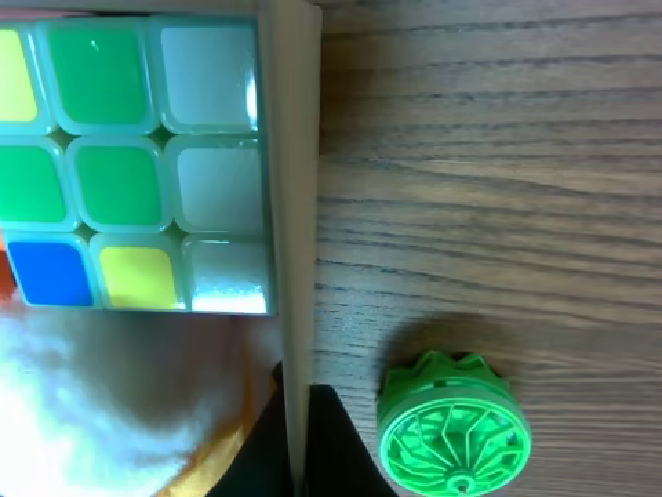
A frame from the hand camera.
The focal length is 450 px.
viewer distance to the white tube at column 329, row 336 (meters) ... not in view
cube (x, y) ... column 102, row 159
